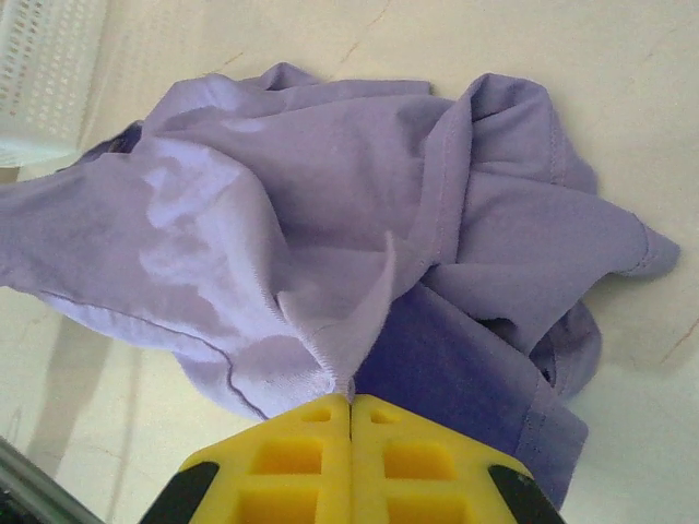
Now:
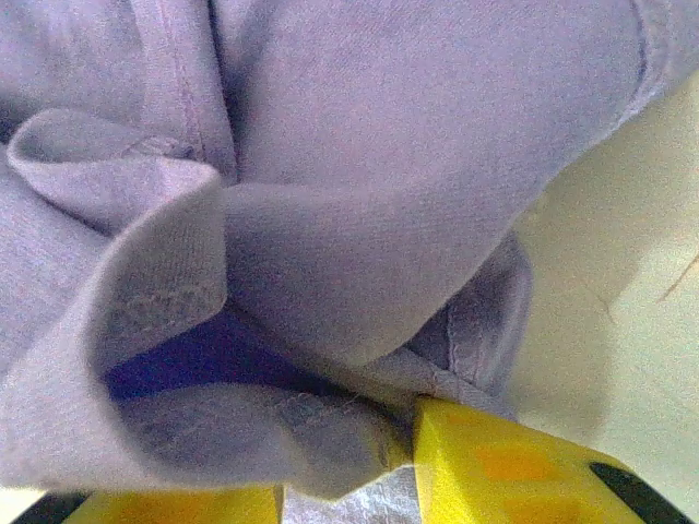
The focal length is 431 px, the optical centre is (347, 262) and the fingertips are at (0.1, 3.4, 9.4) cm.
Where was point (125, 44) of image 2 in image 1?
[409, 200]
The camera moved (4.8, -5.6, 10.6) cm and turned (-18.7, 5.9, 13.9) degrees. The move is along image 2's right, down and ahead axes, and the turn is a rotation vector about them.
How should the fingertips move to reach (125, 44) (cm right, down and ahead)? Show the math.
Match in image 1: (409, 200)
Lens distortion: small
With the camera's turn undone = (409, 200) rotated by (18.7, -5.9, -13.9) degrees = (332, 36)
Shift in x = 332 - 125 = 207 px
Pixels from centre = 332 - 347 = -15 px
Depth = (focal length * move right - pixels from centre * move ahead) / shift = (431 * 4.8 - (-15) * 10.6) / 207 = (2068.8 - (-159)) / 207 = 2227.8 / 207 = 10.8 cm
Right of the camera = (x - centre x) * depth / focal length = (125 - 347) * 10.8 / 431 = -5.6 cm
Down from the camera = (y - centre y) * depth / focal length = (44 - 262) * 10.8 / 431 = -5.5 cm
Offset = (right, down, depth) - fingertips = (-5.6, -5.5, 10.8) - (0.1, 3.4, 9.4) = (-5.7, -8.9, 1.4) cm
Between the fingers? no
